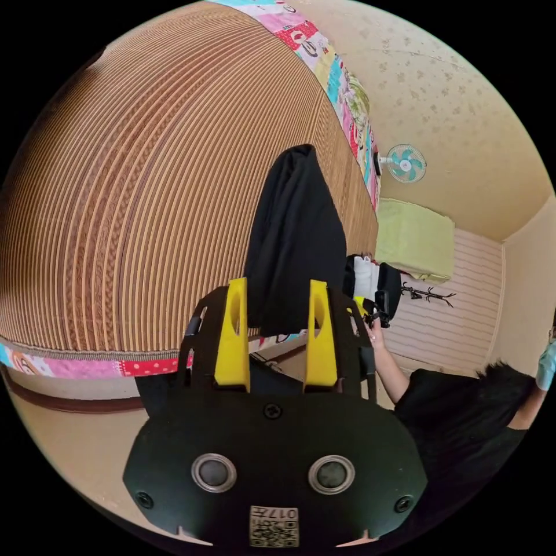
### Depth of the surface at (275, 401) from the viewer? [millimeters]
48 mm.

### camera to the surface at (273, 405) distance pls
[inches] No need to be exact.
2 in.

